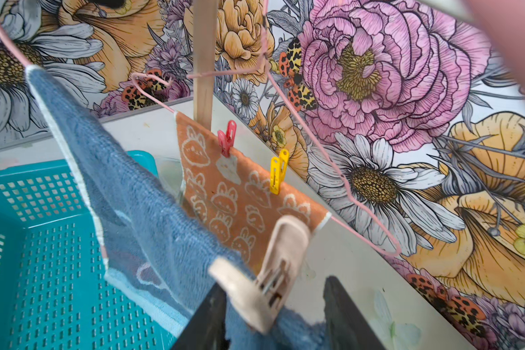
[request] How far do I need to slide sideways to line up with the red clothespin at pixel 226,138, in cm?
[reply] left by 6.5
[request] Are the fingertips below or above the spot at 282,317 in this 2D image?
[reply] above
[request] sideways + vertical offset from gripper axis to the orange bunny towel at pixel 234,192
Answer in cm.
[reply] left by 7.0 and down by 12.4
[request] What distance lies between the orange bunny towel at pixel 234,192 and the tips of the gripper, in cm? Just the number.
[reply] 28.2
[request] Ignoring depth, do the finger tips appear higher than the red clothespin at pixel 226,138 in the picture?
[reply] no
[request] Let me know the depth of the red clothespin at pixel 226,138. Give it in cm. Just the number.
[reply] 28.9
